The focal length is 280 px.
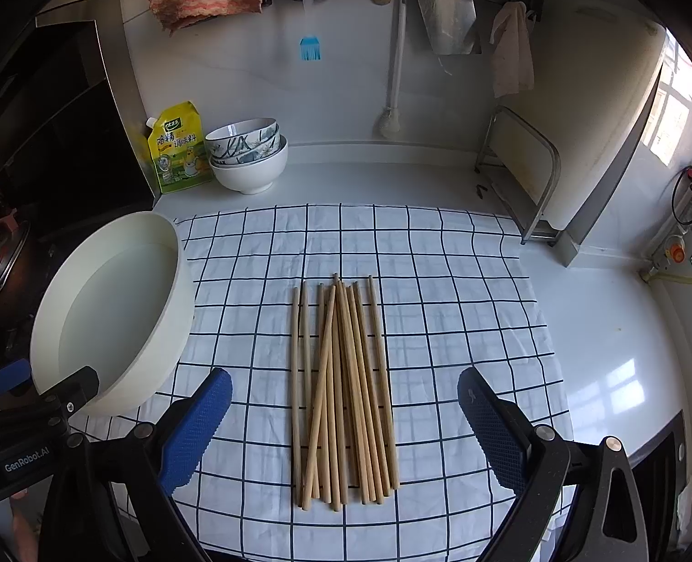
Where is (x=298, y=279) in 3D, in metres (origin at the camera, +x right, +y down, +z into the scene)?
(-0.057, -0.002, 0.337)

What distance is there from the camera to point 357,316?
0.304 meters

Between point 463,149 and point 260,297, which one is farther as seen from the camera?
point 463,149

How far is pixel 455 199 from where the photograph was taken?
450mm

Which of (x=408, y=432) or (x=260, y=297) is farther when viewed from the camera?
(x=260, y=297)

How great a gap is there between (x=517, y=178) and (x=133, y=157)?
675 millimetres

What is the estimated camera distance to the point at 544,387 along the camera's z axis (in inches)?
9.67

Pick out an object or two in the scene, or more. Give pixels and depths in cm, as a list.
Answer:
- checked cloth [458, 308]: 31.2 cm

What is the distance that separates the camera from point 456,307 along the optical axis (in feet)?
1.028

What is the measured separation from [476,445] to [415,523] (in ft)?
0.314

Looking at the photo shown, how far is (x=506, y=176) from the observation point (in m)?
0.470

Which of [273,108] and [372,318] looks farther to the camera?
[273,108]

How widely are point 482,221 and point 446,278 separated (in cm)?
11.3

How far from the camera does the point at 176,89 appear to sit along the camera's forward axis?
35.7 cm

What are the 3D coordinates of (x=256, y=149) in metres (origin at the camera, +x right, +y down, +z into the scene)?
(-0.129, -0.194, 0.365)

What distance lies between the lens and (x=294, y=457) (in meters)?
0.214

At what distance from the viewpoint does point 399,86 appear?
0.393 metres

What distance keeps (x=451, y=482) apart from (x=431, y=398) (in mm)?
89
